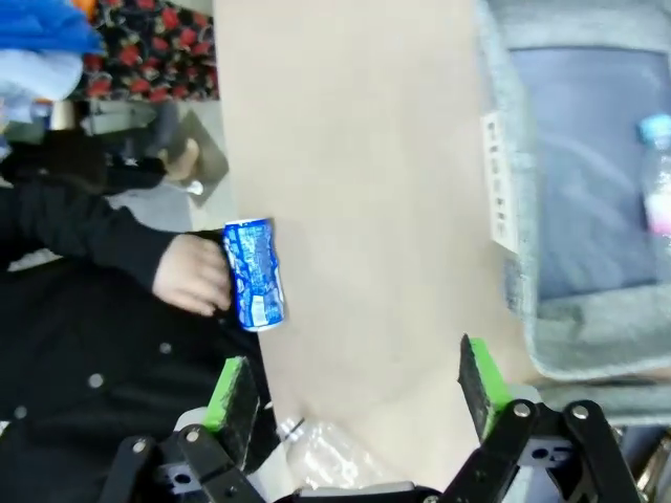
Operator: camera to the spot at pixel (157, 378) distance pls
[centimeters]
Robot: It's roughly 41.5 centimeters from the lens.
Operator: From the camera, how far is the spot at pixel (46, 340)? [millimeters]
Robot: I'd estimate 329 millimeters.
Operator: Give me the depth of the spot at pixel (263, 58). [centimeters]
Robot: 39.9 centimeters, roughly.
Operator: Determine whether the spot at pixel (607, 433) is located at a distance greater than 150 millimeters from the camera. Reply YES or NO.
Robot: NO
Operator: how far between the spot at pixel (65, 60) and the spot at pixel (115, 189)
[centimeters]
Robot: Estimated: 76.5 centimeters.
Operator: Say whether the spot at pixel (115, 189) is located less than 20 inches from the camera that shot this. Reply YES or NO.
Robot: NO
